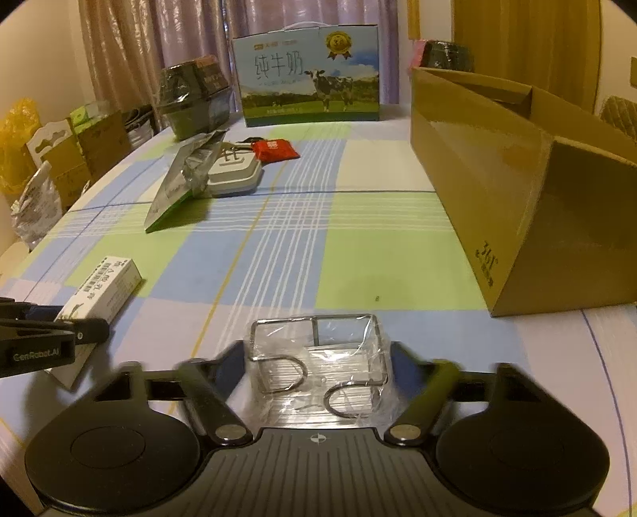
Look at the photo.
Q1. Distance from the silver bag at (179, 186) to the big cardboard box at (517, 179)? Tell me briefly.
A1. Estimated: 31.1 centimeters.

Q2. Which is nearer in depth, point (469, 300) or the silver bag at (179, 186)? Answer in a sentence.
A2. Point (469, 300) is in front.

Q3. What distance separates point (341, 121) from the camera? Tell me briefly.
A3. Roughly 53.3 centimeters.

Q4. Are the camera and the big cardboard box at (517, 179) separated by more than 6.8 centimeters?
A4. yes

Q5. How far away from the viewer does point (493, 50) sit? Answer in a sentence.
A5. That's 47.8 centimeters.

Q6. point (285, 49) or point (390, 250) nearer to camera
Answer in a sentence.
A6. That would be point (390, 250).

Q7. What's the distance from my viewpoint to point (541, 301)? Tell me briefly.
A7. Approximately 17.0 centimeters.

